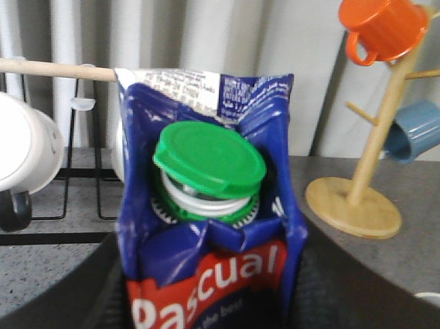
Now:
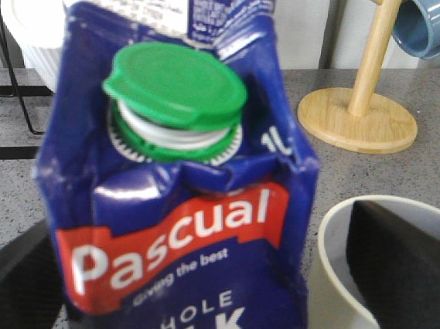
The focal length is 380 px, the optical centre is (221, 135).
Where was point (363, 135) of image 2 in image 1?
[364, 223]
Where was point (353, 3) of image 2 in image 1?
[339, 109]
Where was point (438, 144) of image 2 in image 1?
[416, 229]
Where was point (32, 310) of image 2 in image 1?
on the gripper
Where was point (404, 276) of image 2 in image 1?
on the gripper
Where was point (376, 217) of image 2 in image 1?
on the gripper
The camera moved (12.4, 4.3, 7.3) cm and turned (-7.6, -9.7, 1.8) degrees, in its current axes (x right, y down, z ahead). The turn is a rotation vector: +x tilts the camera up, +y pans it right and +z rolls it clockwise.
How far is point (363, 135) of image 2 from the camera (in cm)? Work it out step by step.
Same point in image 1: (364, 223)
Lens distortion: small
Without the rotation = (364, 223) rotated by (7.6, 9.7, -1.8) degrees = (441, 170)
Parallax in x = 441 - 363 = 78 px
Pixels from centre = 441 - 221 = 220 px
Depth = (focal length × move right - pixels from centre × move ahead) / parallax = (380 × 12.4 - 220 × 7.3) / 78 = (4712 - 1606) / 78 = 3106 / 78 = 39.8 cm
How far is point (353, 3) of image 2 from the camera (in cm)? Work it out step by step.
Same point in image 1: (339, 109)
Lens distortion: small
Without the rotation = (339, 109) rotated by (7.6, 9.7, -1.8) degrees = (416, 49)
Parallax in x = 416 - 353 = 63 px
Pixels from centre = 416 - 221 = 195 px
Depth = (focal length × move right - pixels from centre × move ahead) / parallax = (380 × 12.4 - 195 × 7.3) / 63 = (4712 - 1423.5) / 63 = 3288.5 / 63 = 52.2 cm
